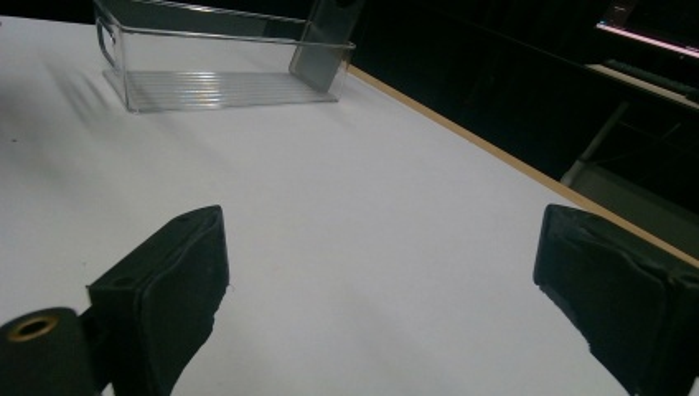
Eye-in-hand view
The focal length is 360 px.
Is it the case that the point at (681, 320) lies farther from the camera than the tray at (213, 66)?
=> no
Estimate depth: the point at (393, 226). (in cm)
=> 28.6 cm, roughly.
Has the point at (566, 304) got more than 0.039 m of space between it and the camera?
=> yes
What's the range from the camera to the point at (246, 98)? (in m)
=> About 0.388 m.
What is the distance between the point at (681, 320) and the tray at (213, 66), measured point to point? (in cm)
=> Best guess: 37.2 cm.
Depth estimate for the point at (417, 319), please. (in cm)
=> Roughly 21.7 cm.
